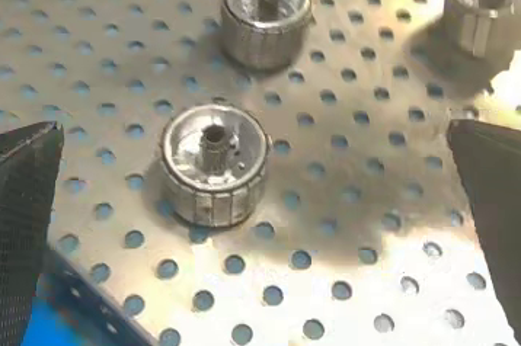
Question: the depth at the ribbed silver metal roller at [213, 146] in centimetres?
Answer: 17.6 centimetres

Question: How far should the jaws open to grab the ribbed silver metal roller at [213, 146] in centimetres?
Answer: 3.2 centimetres

